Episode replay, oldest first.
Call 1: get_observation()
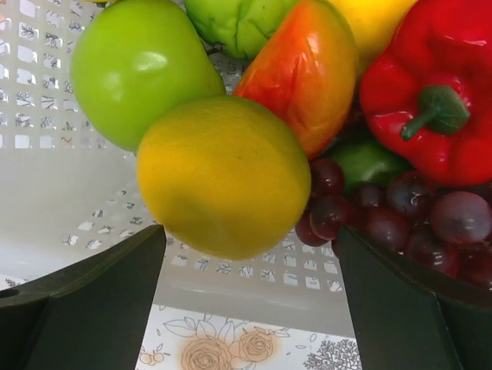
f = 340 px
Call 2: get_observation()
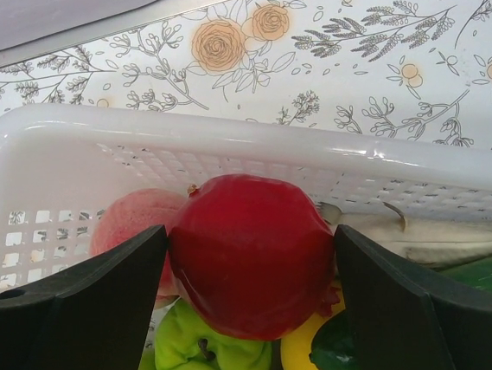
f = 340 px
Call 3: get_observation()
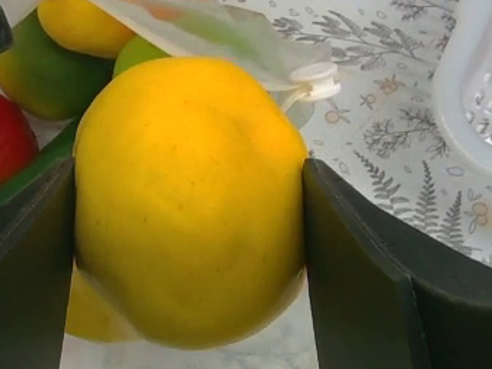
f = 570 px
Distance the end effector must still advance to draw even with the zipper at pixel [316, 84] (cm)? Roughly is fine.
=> 4 centimetres
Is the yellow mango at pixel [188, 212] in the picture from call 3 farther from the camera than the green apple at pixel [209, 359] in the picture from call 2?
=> No
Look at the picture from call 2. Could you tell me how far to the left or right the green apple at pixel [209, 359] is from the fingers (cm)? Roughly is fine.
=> 2 centimetres to the left
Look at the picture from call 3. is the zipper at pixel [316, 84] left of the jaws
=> No
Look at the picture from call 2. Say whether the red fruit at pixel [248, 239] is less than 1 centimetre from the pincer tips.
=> No
